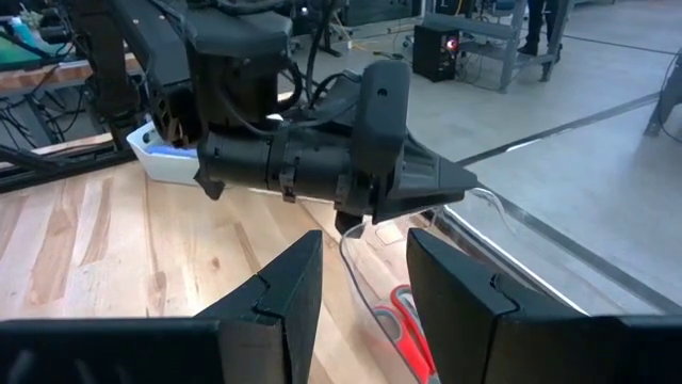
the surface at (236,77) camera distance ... 21 centimetres.
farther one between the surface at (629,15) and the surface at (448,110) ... The surface at (629,15).
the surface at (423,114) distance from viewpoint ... 280 centimetres.
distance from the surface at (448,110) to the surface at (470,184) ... 277 centimetres.
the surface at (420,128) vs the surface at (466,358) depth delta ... 253 centimetres.
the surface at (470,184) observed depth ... 26 centimetres.
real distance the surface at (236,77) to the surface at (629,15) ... 620 centimetres.
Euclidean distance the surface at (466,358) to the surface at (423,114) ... 288 centimetres.
